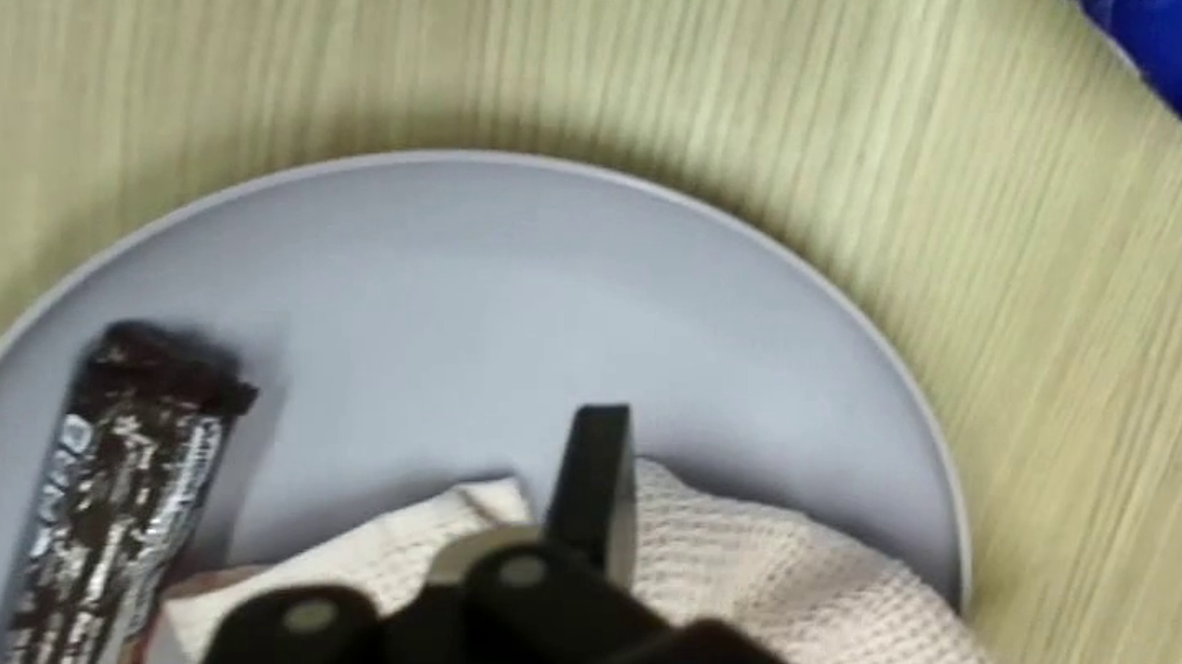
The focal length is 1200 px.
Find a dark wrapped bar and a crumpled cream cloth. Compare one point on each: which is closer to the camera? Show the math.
Dark wrapped bar: pixel (104, 554), depth ≈ 27.1 cm
Crumpled cream cloth: pixel (806, 581), depth ≈ 30.8 cm
Comparison: 27.1 < 30.8
Answer: dark wrapped bar
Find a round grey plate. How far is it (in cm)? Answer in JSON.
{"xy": [410, 258], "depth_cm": 28.0}
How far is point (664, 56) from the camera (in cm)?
27.6
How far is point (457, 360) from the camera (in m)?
0.293
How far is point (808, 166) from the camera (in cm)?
29.2
